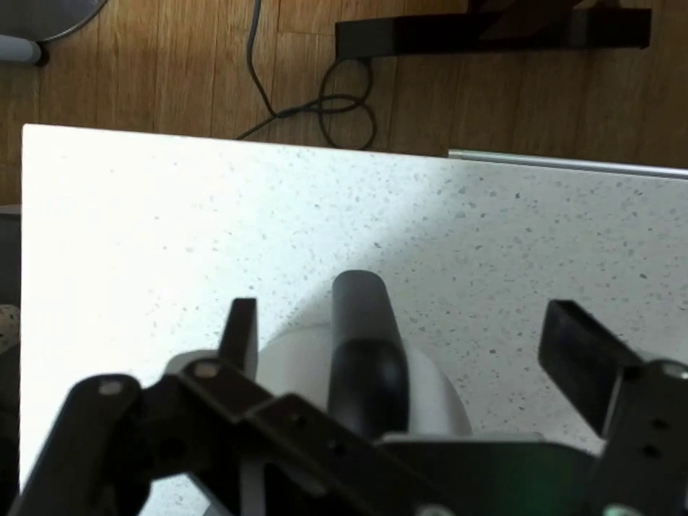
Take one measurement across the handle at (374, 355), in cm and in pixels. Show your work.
Physical size ≈ 2.6 cm
Edge pixels: (332, 355), (405, 355)
Apparent size = 405 - 332 = 73 px
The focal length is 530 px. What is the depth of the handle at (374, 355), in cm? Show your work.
Depth = focal length · physical size / apparent size = 530 · 2.6 / 73 = 18.9 cm
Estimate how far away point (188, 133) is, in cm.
123.6
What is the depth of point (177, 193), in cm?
33.0
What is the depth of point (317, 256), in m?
0.331
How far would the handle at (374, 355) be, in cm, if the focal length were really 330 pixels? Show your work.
Depth = focal length · physical size / apparent size = 330 · 2.6 / 73 = 11.8 cm
